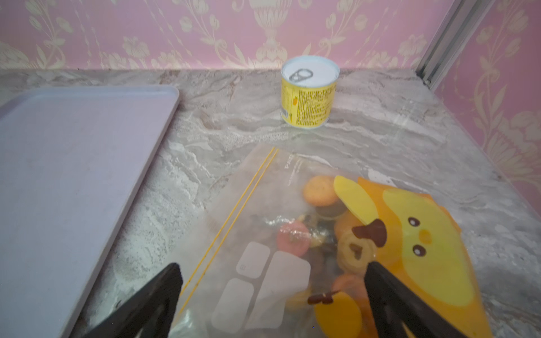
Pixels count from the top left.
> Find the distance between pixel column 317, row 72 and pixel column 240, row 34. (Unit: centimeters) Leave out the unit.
21.3
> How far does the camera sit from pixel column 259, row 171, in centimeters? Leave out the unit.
22.6
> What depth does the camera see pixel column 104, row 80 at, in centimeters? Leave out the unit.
35.9
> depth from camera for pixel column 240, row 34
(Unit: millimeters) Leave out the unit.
365
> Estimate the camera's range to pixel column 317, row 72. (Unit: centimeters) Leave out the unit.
24.0
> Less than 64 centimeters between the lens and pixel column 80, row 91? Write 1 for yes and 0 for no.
1
